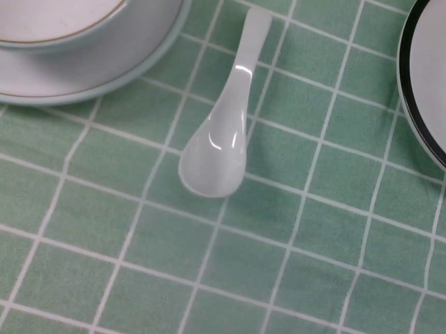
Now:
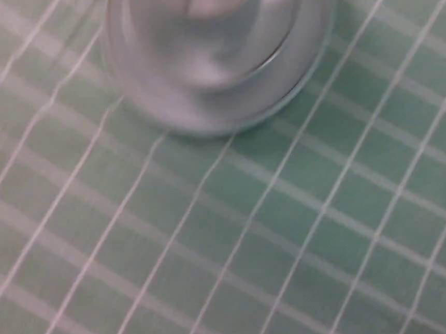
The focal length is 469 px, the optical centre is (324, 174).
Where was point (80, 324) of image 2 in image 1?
out of view
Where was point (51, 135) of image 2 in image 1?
out of view
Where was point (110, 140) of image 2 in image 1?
out of view
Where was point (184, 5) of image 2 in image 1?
out of view
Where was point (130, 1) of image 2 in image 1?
out of view
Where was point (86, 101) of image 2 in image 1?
out of view
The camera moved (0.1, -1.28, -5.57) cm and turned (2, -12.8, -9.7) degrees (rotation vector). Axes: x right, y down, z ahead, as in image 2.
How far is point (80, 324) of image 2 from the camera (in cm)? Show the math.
Match in image 1: out of view, so can't triangulate
Estimated depth ≈ 35.2 cm
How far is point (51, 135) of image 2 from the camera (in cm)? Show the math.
Match in image 1: out of view, so can't triangulate
Estimated depth ≈ 37.9 cm
